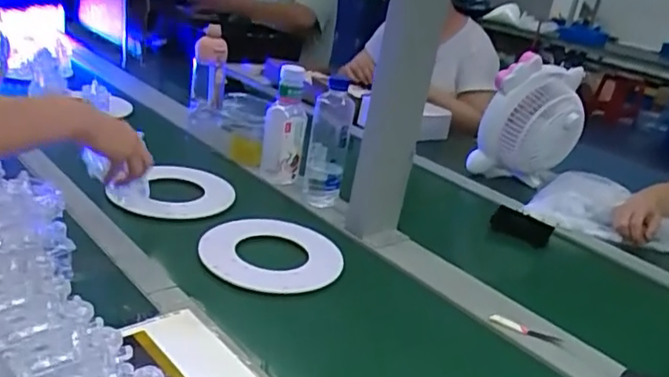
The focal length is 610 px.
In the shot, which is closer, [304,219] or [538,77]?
[304,219]

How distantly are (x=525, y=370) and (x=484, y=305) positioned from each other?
141 mm

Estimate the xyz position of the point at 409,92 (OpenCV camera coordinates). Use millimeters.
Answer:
(110, -142, 895)

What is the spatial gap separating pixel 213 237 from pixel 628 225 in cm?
70.5

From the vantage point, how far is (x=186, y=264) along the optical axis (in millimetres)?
824

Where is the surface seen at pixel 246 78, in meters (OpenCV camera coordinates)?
(-0.263, -0.329, 1.827)

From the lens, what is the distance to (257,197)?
3.367ft

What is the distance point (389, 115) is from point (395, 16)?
6.37 inches

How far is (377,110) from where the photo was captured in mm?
920

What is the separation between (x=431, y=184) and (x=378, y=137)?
0.33 m

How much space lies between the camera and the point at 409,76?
87.7 cm

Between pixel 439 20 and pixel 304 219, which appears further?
pixel 304 219

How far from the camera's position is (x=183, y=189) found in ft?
3.32

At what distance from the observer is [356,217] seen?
1.02 meters

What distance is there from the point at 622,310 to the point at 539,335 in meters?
0.58

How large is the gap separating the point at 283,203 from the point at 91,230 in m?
0.30

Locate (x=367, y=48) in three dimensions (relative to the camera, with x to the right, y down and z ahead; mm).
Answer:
(93, -390, 1691)

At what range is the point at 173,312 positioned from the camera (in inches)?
26.68

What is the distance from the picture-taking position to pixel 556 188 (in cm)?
116.7

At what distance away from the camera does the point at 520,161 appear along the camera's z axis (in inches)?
48.88

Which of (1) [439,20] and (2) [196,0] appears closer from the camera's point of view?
(1) [439,20]

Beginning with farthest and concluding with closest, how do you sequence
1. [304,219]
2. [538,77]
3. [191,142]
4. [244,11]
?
[244,11], [191,142], [538,77], [304,219]

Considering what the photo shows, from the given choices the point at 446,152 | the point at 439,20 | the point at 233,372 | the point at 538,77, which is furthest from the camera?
the point at 446,152
